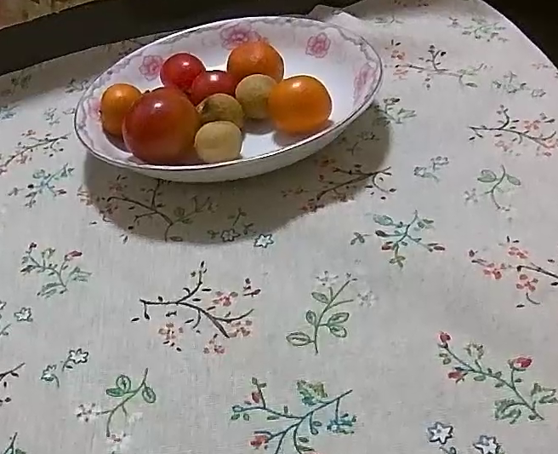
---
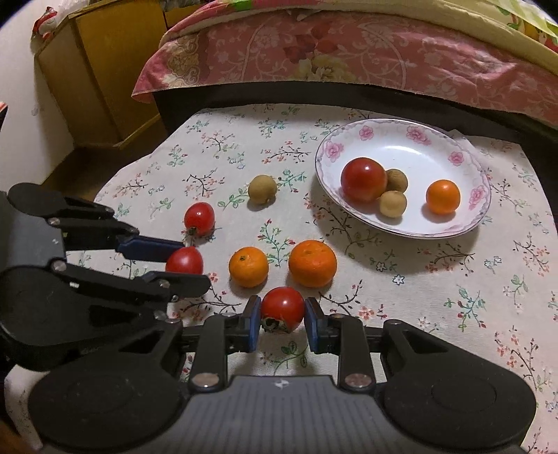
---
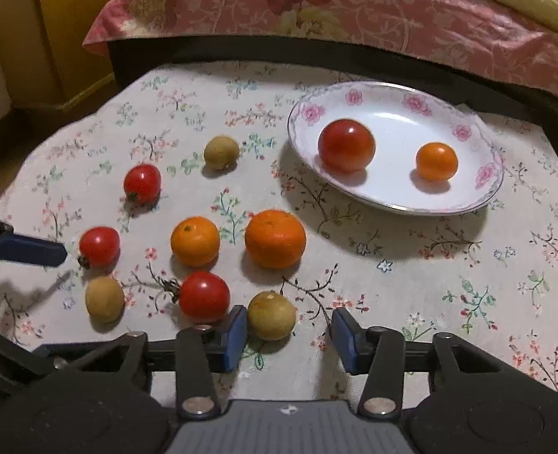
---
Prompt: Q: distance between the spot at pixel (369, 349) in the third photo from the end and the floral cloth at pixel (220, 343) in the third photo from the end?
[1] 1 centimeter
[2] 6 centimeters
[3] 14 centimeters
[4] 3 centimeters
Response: 2

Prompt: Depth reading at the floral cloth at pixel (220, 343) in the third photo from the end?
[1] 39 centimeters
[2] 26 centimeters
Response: 2

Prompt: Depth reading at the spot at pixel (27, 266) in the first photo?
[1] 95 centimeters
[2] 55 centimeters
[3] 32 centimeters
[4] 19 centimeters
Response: 3

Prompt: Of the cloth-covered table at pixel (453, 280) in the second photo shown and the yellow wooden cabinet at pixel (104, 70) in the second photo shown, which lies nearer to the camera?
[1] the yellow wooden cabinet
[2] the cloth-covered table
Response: 2

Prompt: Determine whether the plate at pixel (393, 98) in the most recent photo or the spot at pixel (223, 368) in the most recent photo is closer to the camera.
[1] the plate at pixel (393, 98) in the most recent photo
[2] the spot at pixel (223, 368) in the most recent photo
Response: 2

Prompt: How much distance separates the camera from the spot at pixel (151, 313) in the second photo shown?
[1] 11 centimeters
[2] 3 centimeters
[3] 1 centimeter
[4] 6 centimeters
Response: 1

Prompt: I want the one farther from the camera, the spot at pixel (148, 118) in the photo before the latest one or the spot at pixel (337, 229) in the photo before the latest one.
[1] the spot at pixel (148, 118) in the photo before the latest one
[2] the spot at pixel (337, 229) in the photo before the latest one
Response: 1

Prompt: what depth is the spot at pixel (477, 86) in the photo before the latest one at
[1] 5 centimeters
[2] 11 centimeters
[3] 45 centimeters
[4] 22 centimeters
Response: 4

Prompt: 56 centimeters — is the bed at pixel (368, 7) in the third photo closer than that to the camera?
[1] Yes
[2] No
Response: 1

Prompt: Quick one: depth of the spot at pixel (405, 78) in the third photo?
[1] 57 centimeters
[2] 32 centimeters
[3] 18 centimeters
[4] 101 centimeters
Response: 2

